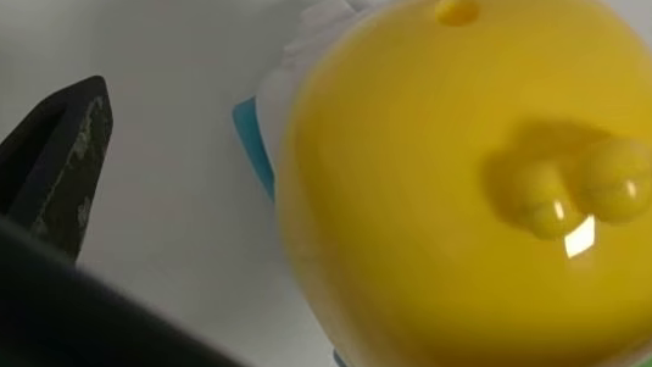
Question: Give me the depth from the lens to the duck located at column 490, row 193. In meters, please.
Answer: 0.072 m

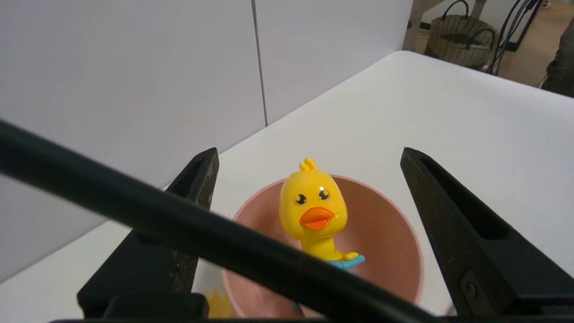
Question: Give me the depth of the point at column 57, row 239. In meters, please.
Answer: 0.309 m

